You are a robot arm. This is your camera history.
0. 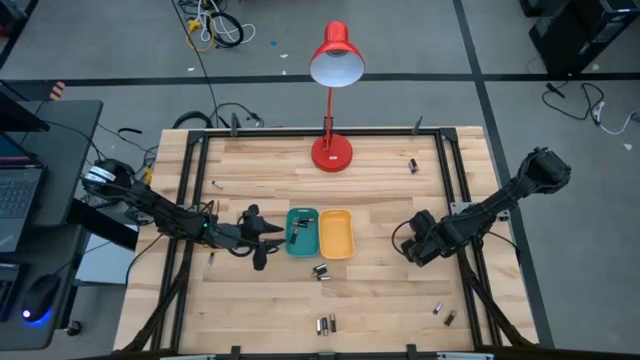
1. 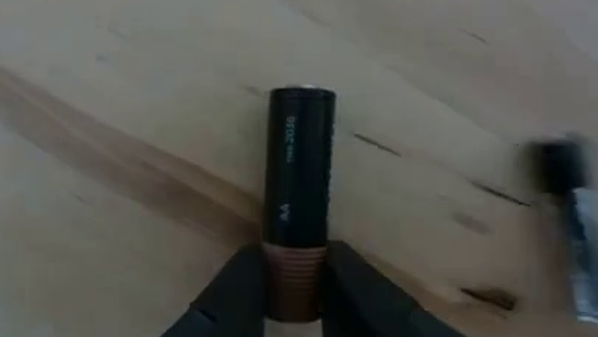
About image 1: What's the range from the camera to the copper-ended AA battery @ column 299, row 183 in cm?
9.7
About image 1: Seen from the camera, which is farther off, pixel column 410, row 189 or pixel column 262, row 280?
pixel column 410, row 189
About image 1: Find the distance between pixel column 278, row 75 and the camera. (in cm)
10.9
